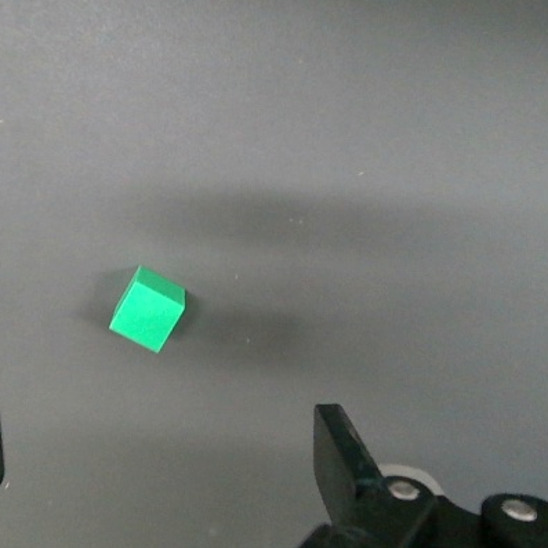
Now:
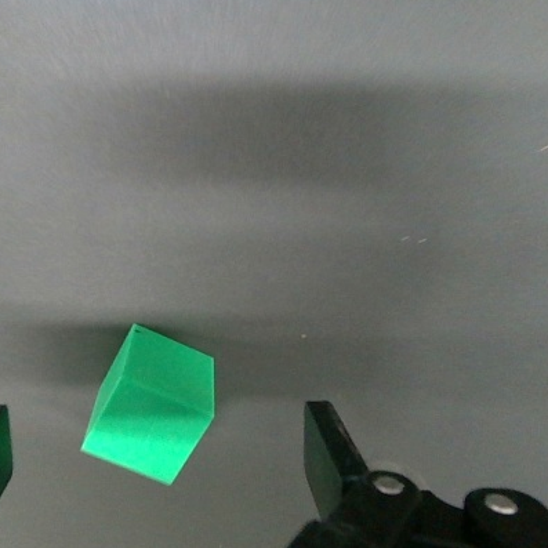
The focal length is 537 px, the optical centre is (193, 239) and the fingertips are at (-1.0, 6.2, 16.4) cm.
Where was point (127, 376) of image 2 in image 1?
[136, 283]
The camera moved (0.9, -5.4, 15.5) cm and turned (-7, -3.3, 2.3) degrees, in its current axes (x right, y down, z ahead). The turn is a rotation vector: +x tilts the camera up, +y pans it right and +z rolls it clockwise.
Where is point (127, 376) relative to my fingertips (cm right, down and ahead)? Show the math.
In image 1: (136, 283)
Lens distortion: small
Without the rotation = (136, 283) rotated by (7, 3.3, -2.3) degrees = (168, 219)
Shift in y = 219 - 376 = -157 px
Pixels from centre = 219 - 239 = -20 px
Depth = (focal length · move down - pixels from centre · move ahead) / shift = (537 · (-5.4) - (-20) · 15.5) / (-157) = (-2899.8 - (-310)) / (-157) = -2589.8 / (-157) = 16.5 cm
Right of the camera = (x - centre x) · depth / focal length = (127 - 193) · 16.5 / 537 = -2.0 cm
Down from the camera = (y - centre y) · depth / focal length = (376 - 239) · 16.5 / 537 = 4.2 cm
Offset = (right, down, depth) - fingertips = (-2.0, 4.2, 16.5) - (-1.0, 6.2, 16.4) = (-1.0, -2.0, 0.1) cm
Is that point where the fingertips would close? no
